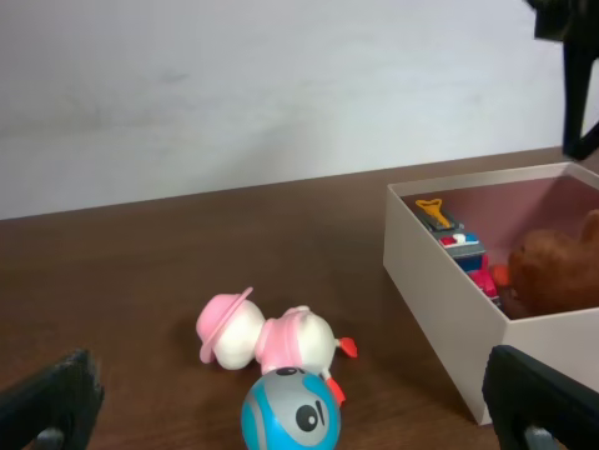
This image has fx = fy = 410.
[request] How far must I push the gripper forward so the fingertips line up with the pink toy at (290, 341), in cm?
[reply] 14.9 cm
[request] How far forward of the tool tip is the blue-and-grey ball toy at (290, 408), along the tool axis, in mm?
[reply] 83 mm
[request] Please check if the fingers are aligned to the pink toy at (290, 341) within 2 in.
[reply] Nope
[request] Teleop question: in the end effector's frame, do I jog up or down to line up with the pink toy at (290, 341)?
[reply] Down
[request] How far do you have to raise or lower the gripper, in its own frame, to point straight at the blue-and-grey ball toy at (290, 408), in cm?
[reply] Down 11.3 cm
